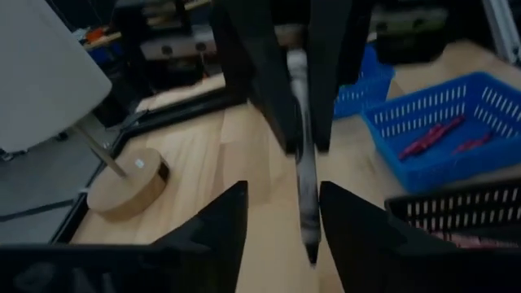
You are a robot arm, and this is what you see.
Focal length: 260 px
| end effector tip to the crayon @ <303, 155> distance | 2.0 cm |
